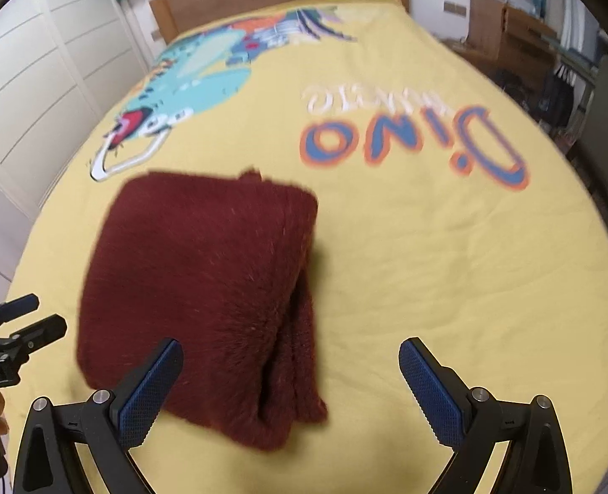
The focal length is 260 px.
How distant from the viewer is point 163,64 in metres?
0.884

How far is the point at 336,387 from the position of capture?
0.600 feet

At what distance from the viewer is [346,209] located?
0.884ft

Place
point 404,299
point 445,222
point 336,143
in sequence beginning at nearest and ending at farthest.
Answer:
1. point 404,299
2. point 445,222
3. point 336,143

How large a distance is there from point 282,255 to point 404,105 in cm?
38.3

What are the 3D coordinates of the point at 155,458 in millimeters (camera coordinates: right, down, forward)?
(-141, 199, 155)

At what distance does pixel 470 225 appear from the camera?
0.240 m

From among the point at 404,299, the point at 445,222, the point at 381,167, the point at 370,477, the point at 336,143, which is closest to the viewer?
the point at 370,477

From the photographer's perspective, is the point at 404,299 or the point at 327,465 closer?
the point at 327,465

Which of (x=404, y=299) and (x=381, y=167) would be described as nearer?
(x=404, y=299)

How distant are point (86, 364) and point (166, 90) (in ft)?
2.799

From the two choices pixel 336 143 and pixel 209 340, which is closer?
pixel 209 340

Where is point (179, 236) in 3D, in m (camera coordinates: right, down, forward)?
(-0.099, -0.009, 0.190)

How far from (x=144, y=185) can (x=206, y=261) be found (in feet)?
0.425

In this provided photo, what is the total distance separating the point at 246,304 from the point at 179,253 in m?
0.069

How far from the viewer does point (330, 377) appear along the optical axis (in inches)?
7.40

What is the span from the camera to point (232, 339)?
0.156m

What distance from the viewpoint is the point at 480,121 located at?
0.354 metres

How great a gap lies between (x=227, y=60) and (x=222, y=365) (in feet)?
3.184

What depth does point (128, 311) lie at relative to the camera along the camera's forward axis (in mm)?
170

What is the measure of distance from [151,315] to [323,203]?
0.201 m

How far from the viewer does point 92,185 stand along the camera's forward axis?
1.408 feet

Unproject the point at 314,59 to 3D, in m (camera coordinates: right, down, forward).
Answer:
(0.032, -0.511, 0.575)
